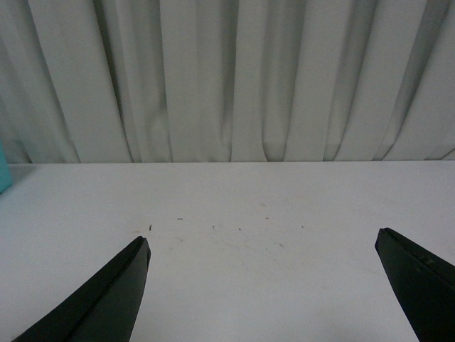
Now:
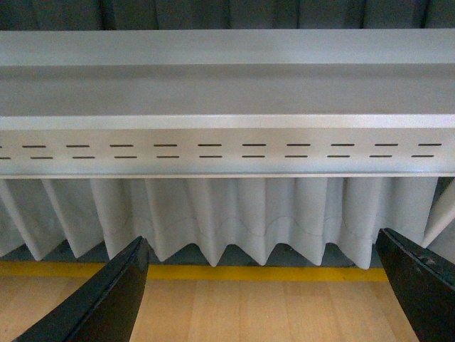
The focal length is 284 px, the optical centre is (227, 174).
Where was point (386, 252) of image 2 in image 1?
on the gripper
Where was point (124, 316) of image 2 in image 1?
on the gripper
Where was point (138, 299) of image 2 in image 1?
on the gripper
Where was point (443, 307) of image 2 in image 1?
on the gripper
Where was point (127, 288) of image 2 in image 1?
on the gripper
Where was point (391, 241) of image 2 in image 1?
on the gripper
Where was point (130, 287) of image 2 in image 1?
on the gripper
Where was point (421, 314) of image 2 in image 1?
on the gripper
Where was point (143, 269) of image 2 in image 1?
on the gripper
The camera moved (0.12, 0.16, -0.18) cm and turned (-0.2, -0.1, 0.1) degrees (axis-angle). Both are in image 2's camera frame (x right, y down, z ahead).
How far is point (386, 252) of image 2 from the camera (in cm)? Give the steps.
In image 1: it moves with the camera, so can't triangulate
Depth ~ 9.5 cm
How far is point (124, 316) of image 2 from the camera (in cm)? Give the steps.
In image 1: it moves with the camera, so can't triangulate
Depth ~ 8.2 cm
